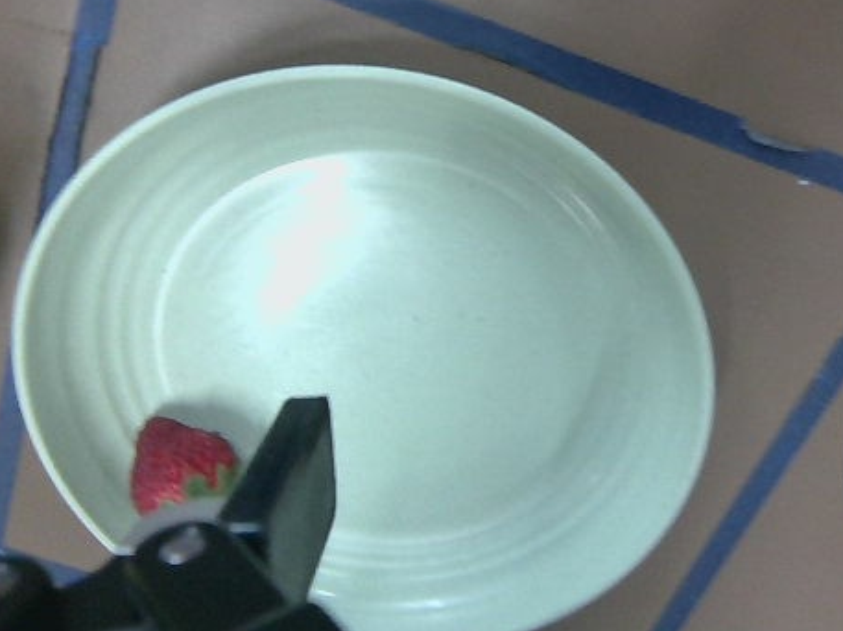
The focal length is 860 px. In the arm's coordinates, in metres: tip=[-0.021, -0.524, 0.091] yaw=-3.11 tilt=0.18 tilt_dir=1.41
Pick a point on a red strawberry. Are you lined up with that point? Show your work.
Red strawberry: at (187, 464)
Spot straight below the gripper: (585, 235)
Offset right in the picture ≈ -0.118 m
Offset up in the picture ≈ -0.069 m
Picture right, in the arm's axes = (cos(yaw), sin(yaw)) = (cos(-3.11), sin(-3.11)) = (-1.000, -0.032)
Picture up, in the arm's axes = (-sin(yaw), cos(yaw)) = (0.032, -1.000)
Move = offset right × picture right + offset up × picture up = -0.118 × (-1.000, -0.032) + (-0.069) × (0.032, -1.000) = (0.116, 0.073) m
Target = tip + move = (-0.021, -0.524) + (0.116, 0.073) = (0.095, -0.451) m
Length of the move = √(0.116² + 0.073²) = 0.137 m
Lined up (within 0.02 m)? 0.137 ≥ 0.02, so no
